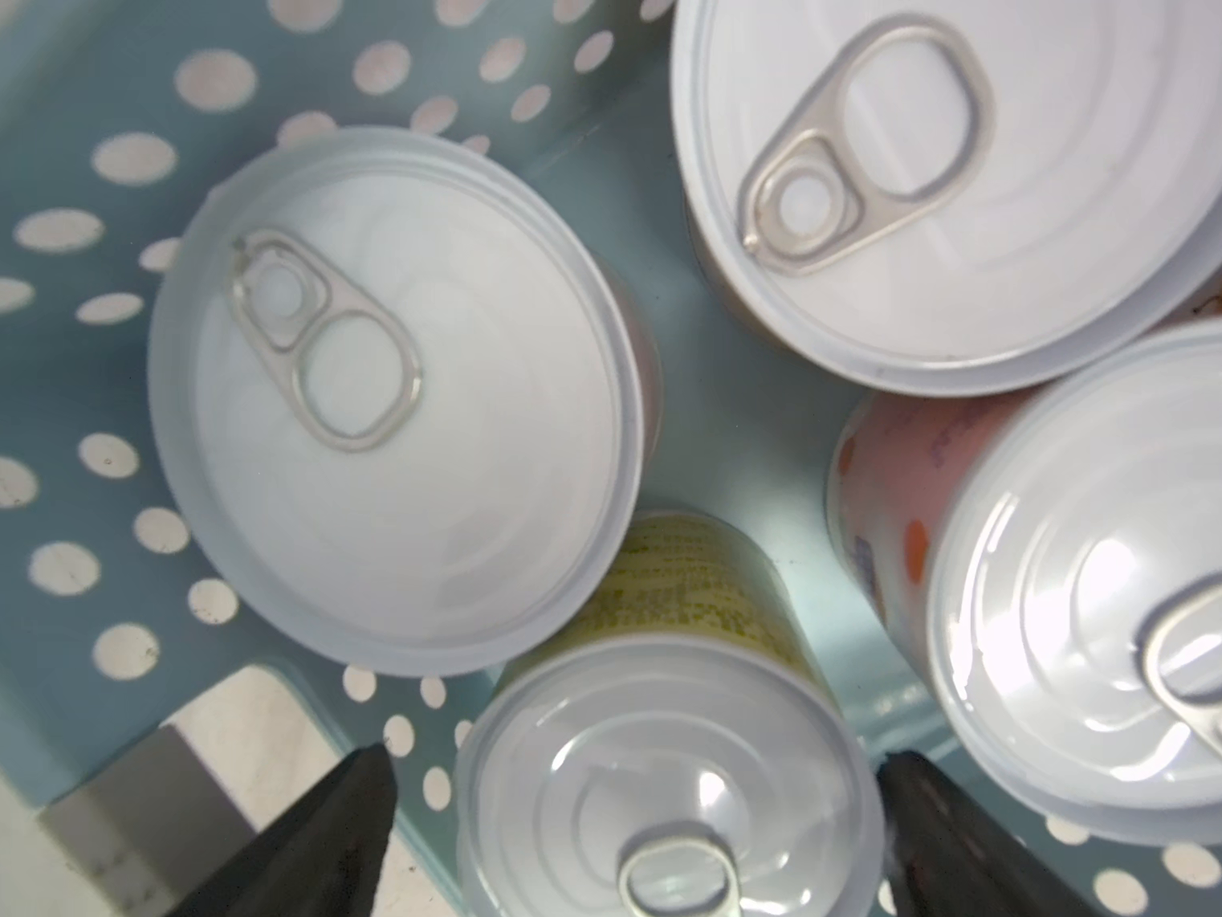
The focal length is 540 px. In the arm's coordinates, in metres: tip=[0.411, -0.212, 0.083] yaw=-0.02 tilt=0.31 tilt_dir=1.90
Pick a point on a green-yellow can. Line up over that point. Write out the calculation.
Green-yellow can: at (668, 802)
Where the gripper would land: (640, 781)
Error right in the picture: about 0.005 m
Error up in the picture: about -0.002 m
Picture right, in the arm's axes = (cos(yaw), sin(yaw)) = (cos(-0.02), sin(-0.02)) = (1.000, -0.020)
Picture up, in the arm's axes = (-sin(yaw), cos(yaw)) = (0.020, 1.000)
Move = error right * picture right + error up * picture up = 0.005 * (1.000, -0.020) + (-0.002) * (0.020, 1.000) = (0.005, -0.002) m
Goal = tip + move = (0.411, -0.212) + (0.005, -0.002) = (0.416, -0.214) m
Distance to move = sqrt(0.005^2 + (-0.002)^2) = 0.005 m
Lined up already (within 0.02 m)? 0.005 < 0.02, so yes
